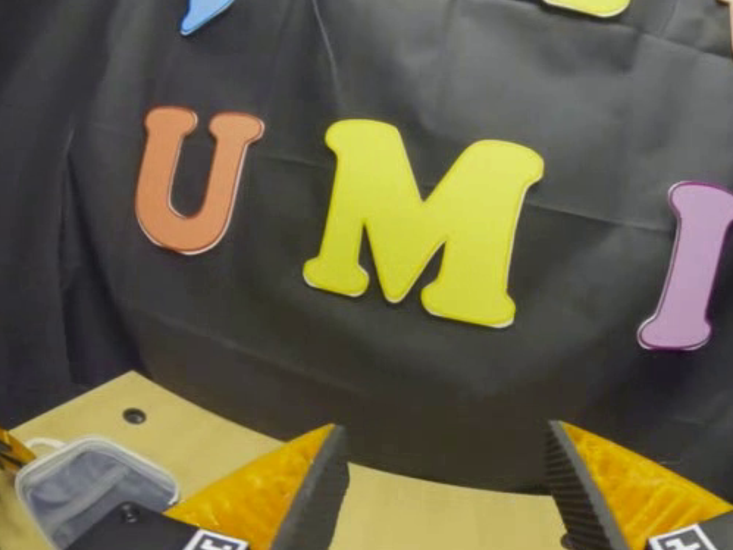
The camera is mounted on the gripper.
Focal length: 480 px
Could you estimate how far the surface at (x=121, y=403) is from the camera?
Maybe 83.4 centimetres.
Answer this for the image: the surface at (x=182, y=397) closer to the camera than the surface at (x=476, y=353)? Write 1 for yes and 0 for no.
0
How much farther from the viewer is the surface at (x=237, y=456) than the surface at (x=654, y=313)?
The surface at (x=237, y=456) is 12.5 centimetres farther back.
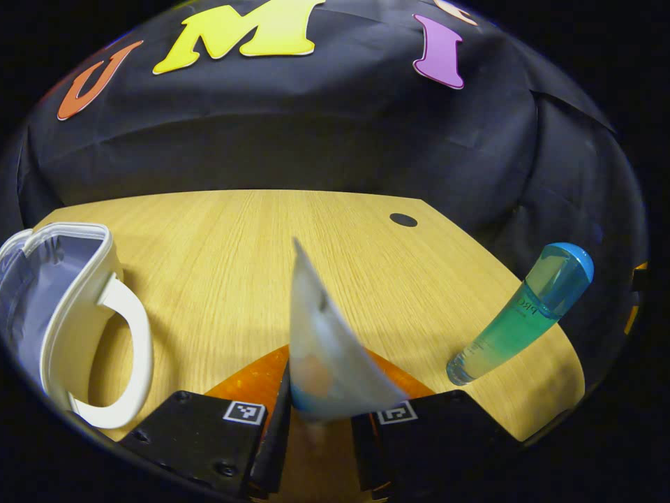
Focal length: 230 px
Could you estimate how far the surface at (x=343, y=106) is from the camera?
Maybe 32.7 centimetres.
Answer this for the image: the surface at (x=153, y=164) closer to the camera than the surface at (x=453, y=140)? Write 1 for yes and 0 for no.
1
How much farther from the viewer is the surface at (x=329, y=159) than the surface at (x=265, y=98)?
The surface at (x=329, y=159) is 11.0 centimetres farther back.
